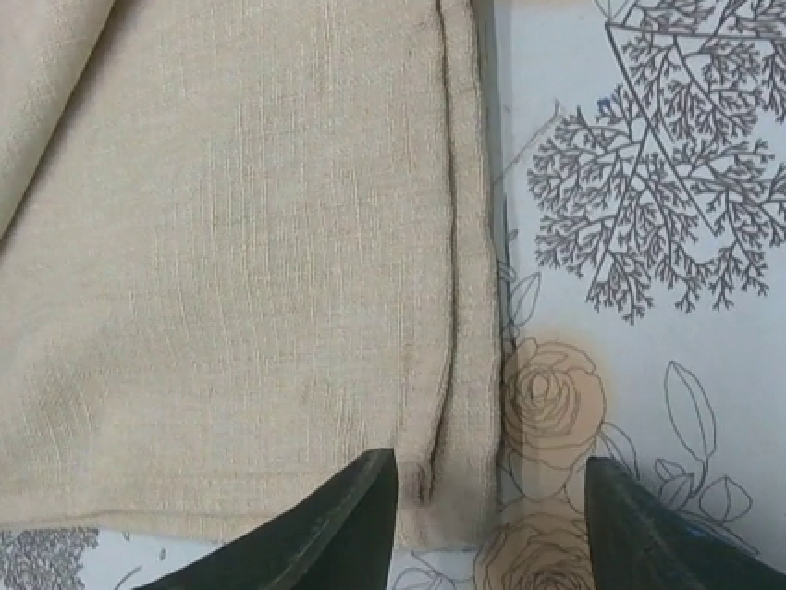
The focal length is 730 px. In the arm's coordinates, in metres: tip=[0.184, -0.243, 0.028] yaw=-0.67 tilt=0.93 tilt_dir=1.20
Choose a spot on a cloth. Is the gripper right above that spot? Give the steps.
Cloth: at (208, 252)
Where the gripper would land: (507, 466)
Gap right in the picture ~ -0.082 m
Gap up in the picture ~ 0.051 m
Picture right, in the arm's axes = (cos(yaw), sin(yaw)) = (cos(-0.67), sin(-0.67)) = (0.784, -0.621)
Picture up, in the arm's axes = (-sin(yaw), cos(yaw)) = (0.621, 0.784)
Move = gap right * picture right + gap up * picture up = -0.082 * (0.784, -0.621) + 0.051 * (0.621, 0.784) = (-0.033, 0.091) m
New position = tip + move = (0.184, -0.243) + (-0.033, 0.091) = (0.151, -0.152) m
Length of the move = sqrt((-0.033)**2 + 0.091**2) = 0.097 m
Lined up (within 0.02 m)? 0.097 >= 0.02, so no
